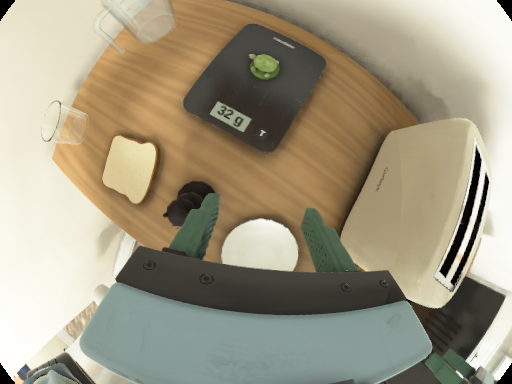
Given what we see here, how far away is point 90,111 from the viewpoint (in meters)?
0.26

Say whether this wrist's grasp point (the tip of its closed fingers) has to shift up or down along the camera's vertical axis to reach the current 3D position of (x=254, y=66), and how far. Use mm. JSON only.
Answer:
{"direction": "up", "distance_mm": 213}

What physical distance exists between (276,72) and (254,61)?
40 mm

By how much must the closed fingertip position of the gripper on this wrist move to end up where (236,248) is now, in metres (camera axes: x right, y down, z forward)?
(-0.036, 0.074, 0.134)

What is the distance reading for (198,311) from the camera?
42 millimetres

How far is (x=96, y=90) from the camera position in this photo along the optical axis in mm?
255

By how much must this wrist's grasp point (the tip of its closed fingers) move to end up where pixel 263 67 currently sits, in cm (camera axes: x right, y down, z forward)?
(0.6, -20.5, 8.5)

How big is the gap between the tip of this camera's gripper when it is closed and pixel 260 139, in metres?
0.14

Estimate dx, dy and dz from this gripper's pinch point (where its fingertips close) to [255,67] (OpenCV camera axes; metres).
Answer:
(-0.006, -0.211, 0.094)

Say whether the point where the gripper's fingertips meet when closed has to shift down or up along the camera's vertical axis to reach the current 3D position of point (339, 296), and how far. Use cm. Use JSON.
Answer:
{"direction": "down", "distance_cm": 2.1}

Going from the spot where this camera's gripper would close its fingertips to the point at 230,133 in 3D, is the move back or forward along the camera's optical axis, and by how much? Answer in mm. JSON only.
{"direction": "forward", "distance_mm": 111}

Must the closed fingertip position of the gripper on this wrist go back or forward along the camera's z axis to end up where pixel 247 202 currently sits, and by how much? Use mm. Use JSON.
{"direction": "forward", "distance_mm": 138}

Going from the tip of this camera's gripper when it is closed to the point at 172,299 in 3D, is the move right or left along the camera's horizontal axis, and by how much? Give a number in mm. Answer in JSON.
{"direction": "left", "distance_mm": 30}

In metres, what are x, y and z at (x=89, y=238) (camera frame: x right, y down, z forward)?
(-0.776, 0.217, 0.598)

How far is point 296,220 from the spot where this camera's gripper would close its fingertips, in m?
0.16

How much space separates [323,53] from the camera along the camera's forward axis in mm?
275

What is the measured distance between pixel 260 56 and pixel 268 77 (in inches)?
1.47

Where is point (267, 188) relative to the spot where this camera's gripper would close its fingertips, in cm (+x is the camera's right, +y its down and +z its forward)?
(1.3, -2.2, 13.8)

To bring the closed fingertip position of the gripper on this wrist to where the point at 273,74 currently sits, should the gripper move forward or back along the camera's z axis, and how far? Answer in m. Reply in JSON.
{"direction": "forward", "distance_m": 0.101}

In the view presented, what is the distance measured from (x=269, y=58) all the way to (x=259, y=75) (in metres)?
0.03
